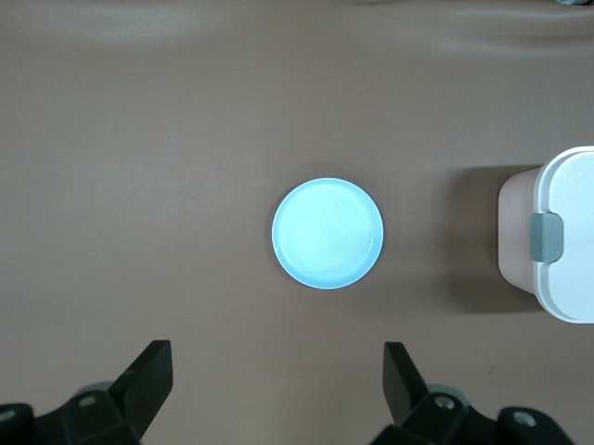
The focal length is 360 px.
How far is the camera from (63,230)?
0.61m

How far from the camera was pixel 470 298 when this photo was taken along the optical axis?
0.63 metres

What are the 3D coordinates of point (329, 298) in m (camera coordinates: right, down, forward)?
(0.050, 0.126, 0.626)

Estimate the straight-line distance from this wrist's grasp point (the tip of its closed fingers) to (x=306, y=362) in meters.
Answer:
0.50

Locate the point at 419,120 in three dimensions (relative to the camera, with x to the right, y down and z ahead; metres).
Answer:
(0.205, -0.182, 0.613)

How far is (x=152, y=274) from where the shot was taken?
0.62 m

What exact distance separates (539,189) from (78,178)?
2.309 ft

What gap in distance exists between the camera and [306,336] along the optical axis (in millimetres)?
629

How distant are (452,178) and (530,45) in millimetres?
263

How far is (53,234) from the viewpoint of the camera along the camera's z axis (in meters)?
0.61

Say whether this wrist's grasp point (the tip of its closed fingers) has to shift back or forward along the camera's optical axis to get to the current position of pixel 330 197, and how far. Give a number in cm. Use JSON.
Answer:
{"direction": "forward", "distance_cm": 44.4}

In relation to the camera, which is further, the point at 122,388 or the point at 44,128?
the point at 44,128

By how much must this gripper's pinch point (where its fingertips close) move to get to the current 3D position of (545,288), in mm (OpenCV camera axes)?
(339, 21, 313)

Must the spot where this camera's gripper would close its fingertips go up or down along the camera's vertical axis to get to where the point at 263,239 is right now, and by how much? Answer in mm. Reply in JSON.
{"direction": "up", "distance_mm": 40}

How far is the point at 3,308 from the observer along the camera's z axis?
24.06 inches

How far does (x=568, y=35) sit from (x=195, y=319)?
0.81 metres

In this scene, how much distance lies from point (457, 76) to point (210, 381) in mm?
680

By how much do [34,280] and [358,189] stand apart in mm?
573

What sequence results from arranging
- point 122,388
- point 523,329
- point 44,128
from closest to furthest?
point 122,388 → point 44,128 → point 523,329

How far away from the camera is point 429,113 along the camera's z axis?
2.012 feet

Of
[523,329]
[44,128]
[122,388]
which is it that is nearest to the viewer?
[122,388]

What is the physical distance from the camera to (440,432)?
9.2cm

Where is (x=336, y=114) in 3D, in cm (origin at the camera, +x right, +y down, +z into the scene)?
(6.2, -19.0, 60.9)

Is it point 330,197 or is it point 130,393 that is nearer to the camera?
point 130,393

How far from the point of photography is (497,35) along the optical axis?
609 mm

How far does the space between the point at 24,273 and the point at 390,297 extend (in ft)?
2.07

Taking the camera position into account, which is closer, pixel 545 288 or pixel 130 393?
pixel 130 393
